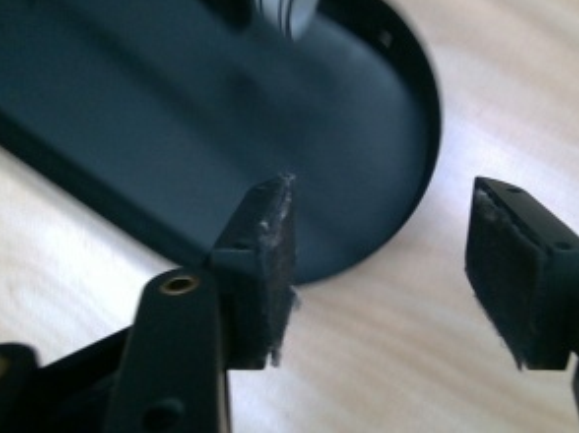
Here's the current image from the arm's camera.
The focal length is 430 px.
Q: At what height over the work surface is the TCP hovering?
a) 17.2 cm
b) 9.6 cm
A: b
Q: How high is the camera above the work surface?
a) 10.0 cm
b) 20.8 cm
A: b
